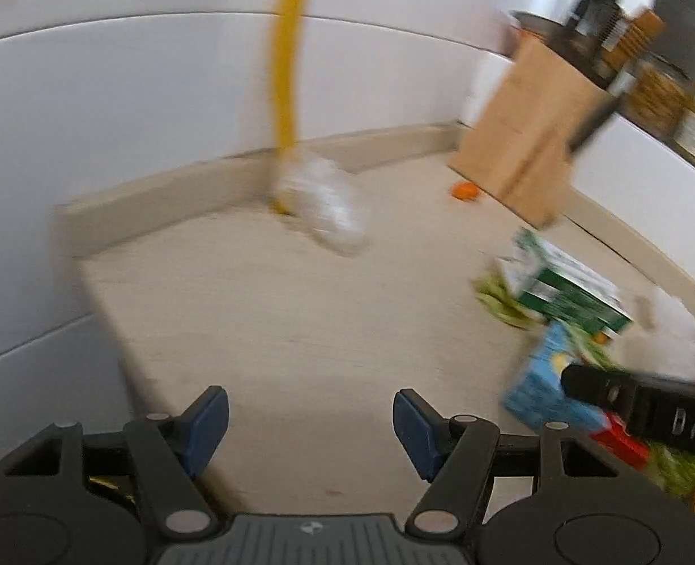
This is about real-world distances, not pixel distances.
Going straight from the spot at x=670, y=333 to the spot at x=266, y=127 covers 0.46 meters.
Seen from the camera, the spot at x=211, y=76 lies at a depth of 0.28 meters.
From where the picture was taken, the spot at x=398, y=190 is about 0.46 meters away.
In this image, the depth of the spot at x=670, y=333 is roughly 0.35 meters.
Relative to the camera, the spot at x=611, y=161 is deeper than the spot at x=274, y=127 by 0.12 meters.
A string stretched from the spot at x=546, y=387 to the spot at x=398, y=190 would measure 0.29 meters.
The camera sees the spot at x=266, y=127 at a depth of 0.35 meters.
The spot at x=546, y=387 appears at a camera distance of 0.23 meters.
